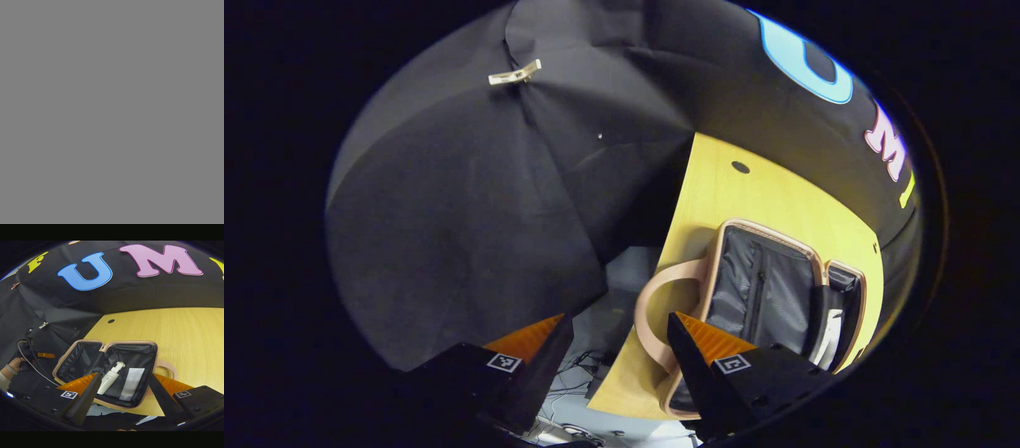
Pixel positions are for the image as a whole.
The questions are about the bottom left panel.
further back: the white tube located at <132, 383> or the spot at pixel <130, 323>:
the spot at pixel <130, 323>
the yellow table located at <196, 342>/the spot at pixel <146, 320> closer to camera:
the yellow table located at <196, 342>
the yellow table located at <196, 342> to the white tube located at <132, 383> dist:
32.2 centimeters
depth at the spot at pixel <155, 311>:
53.4 centimeters
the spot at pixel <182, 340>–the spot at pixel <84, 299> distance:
65.6 centimeters
